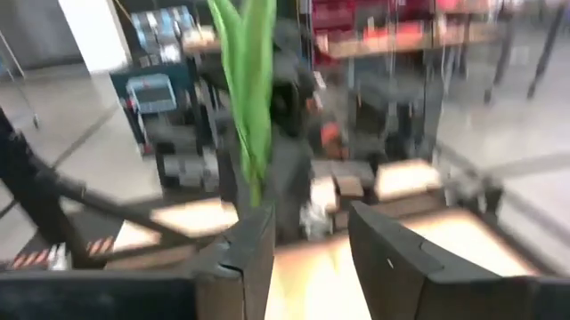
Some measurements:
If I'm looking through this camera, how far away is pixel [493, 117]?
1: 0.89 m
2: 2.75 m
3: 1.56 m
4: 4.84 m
2
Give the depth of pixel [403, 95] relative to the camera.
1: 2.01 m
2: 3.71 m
1
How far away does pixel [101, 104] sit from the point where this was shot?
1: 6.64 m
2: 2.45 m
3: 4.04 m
3
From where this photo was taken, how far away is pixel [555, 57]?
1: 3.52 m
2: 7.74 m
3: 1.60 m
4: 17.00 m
1
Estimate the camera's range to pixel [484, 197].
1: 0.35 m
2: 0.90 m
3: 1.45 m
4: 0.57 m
4
